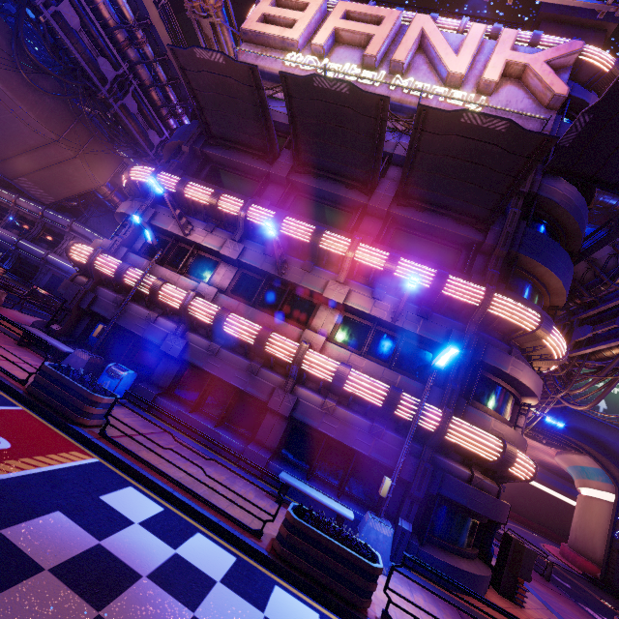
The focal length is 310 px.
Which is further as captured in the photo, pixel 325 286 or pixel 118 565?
pixel 325 286

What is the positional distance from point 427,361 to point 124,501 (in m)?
10.2

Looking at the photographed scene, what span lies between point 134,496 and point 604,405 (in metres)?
38.5

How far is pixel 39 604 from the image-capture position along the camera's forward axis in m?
3.53

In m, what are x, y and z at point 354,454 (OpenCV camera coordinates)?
(1.59, 5.12, 10.96)

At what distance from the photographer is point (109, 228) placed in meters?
38.8

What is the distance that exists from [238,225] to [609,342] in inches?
657

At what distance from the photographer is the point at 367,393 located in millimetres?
10398

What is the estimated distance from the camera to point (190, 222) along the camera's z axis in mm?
13969

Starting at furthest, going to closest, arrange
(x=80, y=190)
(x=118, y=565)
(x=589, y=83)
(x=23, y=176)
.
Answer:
(x=80, y=190) > (x=23, y=176) > (x=589, y=83) > (x=118, y=565)

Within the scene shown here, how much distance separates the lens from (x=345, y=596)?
20.0 ft

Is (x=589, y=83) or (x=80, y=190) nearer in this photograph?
(x=589, y=83)

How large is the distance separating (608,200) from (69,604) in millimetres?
60191

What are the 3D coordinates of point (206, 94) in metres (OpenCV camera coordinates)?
(-4.49, -9.38, 13.49)

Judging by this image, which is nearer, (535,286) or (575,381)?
(535,286)

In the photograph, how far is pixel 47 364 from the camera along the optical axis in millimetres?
8516

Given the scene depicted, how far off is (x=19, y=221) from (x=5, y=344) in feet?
132

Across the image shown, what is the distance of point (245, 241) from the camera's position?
1374 centimetres

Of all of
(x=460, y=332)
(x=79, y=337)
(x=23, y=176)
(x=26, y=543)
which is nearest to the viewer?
(x=26, y=543)

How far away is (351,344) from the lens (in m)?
12.5

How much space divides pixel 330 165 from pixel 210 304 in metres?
8.04

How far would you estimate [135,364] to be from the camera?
43.3 feet

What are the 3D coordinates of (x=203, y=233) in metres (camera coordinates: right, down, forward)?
(-4.84, -3.47, 14.13)
